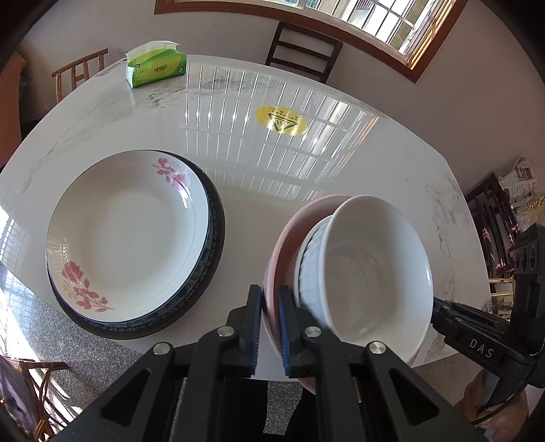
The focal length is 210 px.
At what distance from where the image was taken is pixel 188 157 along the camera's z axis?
0.799 feet

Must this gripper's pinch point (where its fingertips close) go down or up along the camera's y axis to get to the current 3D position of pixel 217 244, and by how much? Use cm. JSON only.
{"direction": "up", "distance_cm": 2.7}

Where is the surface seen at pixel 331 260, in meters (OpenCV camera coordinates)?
(0.045, 0.018, 0.146)

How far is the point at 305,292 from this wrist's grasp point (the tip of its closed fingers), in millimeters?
36

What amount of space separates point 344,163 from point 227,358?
33.5cm

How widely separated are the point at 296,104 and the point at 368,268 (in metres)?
0.38

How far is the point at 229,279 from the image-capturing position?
19.1 cm

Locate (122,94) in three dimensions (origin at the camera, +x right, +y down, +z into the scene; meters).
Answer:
(-0.312, -0.301, 0.284)

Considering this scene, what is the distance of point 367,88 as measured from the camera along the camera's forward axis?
0.90 metres

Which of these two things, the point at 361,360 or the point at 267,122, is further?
the point at 267,122

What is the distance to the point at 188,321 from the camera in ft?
0.54

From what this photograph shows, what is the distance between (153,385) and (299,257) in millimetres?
96

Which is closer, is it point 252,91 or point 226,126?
point 226,126

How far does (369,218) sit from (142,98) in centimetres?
43.1

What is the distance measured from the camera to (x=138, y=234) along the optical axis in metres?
0.17

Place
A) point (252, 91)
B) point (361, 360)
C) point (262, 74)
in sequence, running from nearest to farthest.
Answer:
point (361, 360) < point (252, 91) < point (262, 74)

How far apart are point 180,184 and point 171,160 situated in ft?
0.09

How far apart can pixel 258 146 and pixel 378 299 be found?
24.9cm

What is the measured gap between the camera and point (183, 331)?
0.16 m

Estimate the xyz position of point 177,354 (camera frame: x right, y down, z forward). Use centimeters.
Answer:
(-3.5, 4.7, 6.6)

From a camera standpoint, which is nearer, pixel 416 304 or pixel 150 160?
pixel 416 304

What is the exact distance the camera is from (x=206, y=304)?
175 mm

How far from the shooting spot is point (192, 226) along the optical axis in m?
0.18

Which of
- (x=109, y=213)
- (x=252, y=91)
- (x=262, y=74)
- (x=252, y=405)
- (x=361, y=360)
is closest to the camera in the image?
(x=361, y=360)

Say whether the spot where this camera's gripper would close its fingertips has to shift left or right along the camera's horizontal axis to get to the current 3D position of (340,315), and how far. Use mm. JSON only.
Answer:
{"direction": "right", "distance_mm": 54}

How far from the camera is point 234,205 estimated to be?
22.9cm

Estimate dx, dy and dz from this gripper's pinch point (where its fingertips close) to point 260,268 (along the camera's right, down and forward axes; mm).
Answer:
(-8, -2, 73)
